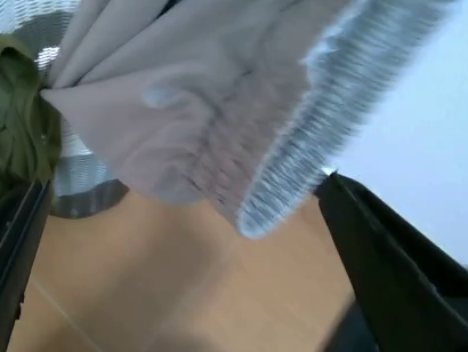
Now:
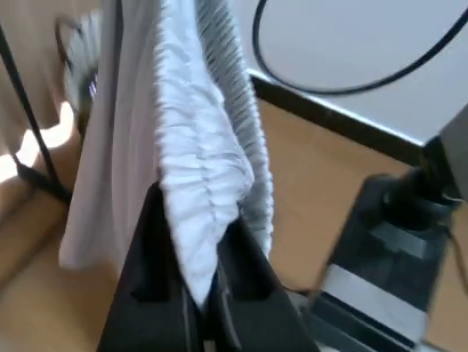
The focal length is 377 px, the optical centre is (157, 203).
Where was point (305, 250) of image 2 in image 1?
[244, 316]
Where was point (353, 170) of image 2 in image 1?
[313, 232]
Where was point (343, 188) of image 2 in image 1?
[299, 249]
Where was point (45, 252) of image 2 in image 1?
out of view
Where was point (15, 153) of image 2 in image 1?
out of view
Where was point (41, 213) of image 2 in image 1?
out of view
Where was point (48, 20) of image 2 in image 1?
out of view
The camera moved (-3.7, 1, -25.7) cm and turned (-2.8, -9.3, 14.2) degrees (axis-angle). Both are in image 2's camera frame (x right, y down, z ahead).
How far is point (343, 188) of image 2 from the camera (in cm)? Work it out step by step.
Same point in image 1: (299, 249)
Lens distortion: small
Without the rotation = (299, 249) rotated by (2.8, 9.3, -14.2) degrees = (378, 187)
Parallax in x = 378 − 343 = 35 px
Pixels from centre = 378 − 157 = 221 px
Depth = (focal length × move right − pixels from centre × move ahead) / parallax = (377 × (-3.7) − 221 × (-25.7)) / 35 = (-1394.9 − (-5679.7)) / 35 = 4284.8 / 35 = 122.4 cm
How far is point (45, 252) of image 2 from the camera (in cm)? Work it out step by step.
Same point in image 1: out of view, so can't triangulate
Depth ≈ 113.7 cm
